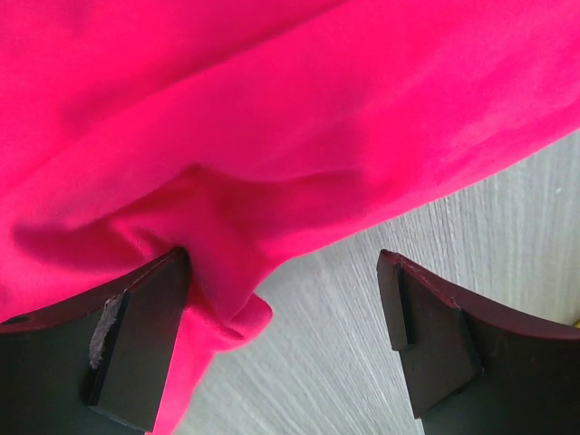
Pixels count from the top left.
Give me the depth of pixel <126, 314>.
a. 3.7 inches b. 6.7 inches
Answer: a.
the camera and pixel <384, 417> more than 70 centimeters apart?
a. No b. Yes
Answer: a.
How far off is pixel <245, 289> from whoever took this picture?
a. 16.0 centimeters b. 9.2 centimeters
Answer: a.
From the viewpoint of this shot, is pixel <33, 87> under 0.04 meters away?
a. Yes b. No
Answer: b.
